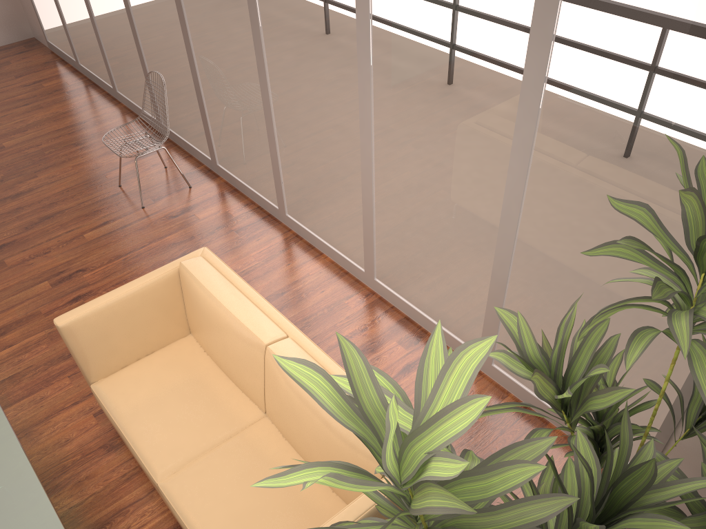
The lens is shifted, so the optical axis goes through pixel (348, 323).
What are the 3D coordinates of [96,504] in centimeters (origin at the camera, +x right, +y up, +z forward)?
(-129, -93, 311)

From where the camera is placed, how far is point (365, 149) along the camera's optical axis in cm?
345

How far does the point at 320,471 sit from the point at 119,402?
2.15 metres

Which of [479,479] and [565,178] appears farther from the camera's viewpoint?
[565,178]

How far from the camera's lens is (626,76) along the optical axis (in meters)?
2.08

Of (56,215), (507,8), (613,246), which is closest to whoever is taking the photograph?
(613,246)

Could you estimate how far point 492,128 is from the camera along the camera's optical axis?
104 inches

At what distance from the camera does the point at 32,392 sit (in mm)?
3663

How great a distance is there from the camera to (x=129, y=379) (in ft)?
10.3

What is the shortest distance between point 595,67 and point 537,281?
3.35 feet

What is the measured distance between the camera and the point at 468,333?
353cm

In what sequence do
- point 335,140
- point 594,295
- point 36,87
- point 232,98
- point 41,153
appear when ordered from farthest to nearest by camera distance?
point 36,87 > point 41,153 > point 232,98 > point 335,140 > point 594,295

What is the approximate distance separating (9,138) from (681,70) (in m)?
6.07

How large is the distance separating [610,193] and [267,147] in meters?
2.68

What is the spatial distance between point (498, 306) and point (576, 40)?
1.38 metres

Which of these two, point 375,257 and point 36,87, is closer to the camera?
point 375,257

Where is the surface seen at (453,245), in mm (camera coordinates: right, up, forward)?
(560, 417, 3254)

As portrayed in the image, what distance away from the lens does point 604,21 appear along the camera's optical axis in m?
2.05

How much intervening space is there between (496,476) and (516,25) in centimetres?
194

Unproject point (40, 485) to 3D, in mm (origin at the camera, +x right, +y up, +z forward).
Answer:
(-1298, -684, 2561)

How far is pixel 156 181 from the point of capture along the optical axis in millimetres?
5309

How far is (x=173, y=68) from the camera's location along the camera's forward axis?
4986 mm

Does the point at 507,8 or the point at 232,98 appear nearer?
the point at 507,8
